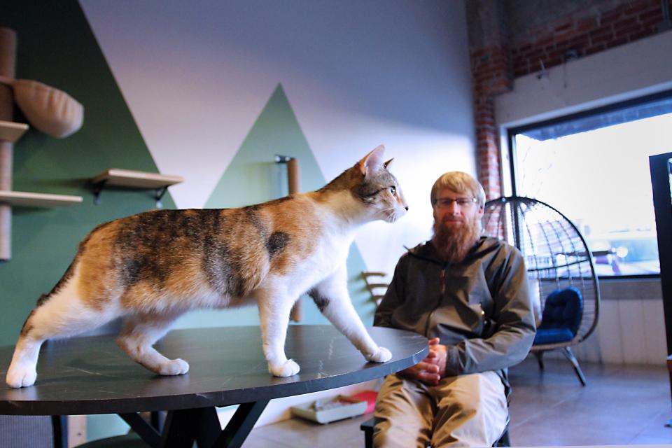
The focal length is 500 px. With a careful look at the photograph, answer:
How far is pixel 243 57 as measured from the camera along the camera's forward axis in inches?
130

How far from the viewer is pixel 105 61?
8.80 feet

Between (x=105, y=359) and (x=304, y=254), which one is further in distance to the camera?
(x=105, y=359)

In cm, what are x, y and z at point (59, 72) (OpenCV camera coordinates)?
(-142, -78, 254)

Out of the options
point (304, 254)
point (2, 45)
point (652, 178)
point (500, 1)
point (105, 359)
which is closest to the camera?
point (304, 254)

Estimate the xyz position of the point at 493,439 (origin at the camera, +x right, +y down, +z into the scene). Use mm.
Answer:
(426, 586, 1343)

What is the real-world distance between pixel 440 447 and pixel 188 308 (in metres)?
0.76

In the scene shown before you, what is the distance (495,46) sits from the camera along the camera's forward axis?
4980 mm

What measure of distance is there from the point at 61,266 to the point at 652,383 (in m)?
3.87

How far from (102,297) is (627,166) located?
15.1ft

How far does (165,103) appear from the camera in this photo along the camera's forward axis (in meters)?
2.90

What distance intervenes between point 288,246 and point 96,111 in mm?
2109

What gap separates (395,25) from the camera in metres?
4.45

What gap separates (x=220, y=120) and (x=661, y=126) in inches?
144

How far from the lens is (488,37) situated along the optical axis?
5051 millimetres

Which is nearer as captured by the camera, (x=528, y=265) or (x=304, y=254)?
(x=304, y=254)

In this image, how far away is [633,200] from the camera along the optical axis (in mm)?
4289

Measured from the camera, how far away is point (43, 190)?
2.43 m

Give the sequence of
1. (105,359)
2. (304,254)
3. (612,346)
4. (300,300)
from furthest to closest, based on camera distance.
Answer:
(612,346)
(300,300)
(105,359)
(304,254)

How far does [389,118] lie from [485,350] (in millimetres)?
2986

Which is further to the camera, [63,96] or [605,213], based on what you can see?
[605,213]

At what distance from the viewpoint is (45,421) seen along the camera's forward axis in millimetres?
1847

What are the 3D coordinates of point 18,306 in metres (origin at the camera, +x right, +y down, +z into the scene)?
(-1.50, 0.39, 2.34)
